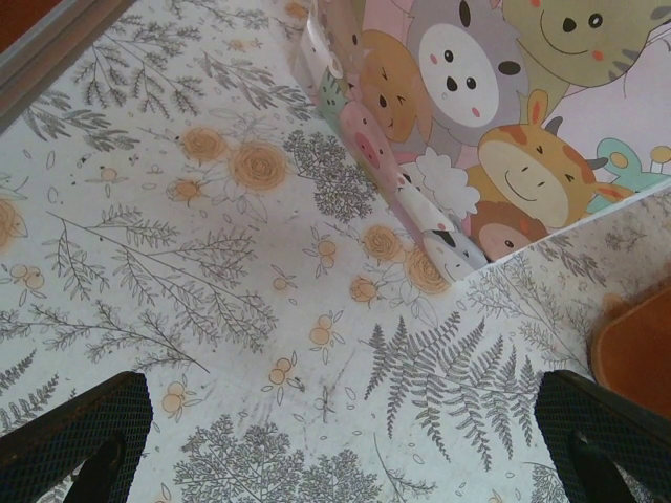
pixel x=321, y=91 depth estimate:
303 mm
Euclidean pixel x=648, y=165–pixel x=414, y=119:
114 mm
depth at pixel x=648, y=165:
143 mm
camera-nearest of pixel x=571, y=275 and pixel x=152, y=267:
pixel x=152, y=267
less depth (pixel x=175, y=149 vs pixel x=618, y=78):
pixel x=618, y=78
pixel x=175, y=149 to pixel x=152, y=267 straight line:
86 mm
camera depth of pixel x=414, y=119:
225 mm
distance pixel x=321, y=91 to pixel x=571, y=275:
254 mm
